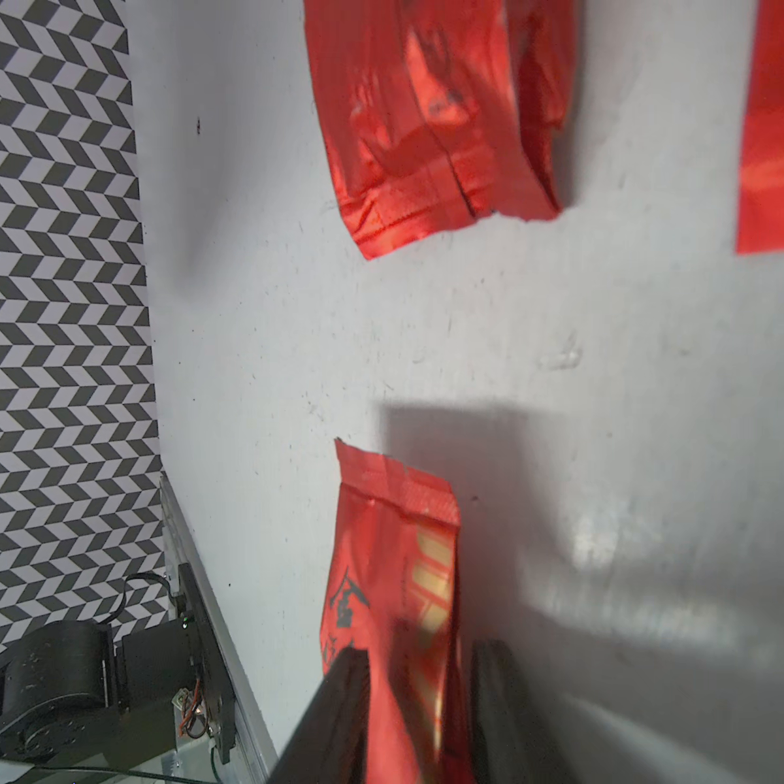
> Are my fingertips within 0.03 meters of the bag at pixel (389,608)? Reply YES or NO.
YES
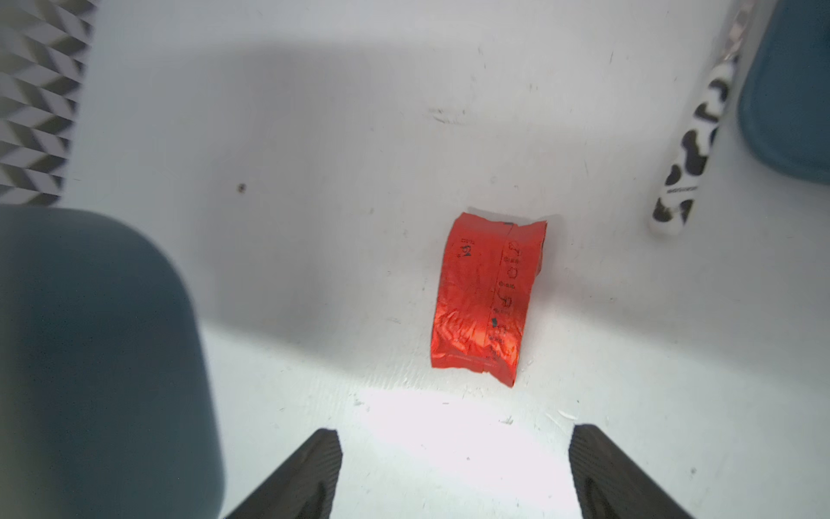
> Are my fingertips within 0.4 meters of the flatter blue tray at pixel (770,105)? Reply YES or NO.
YES
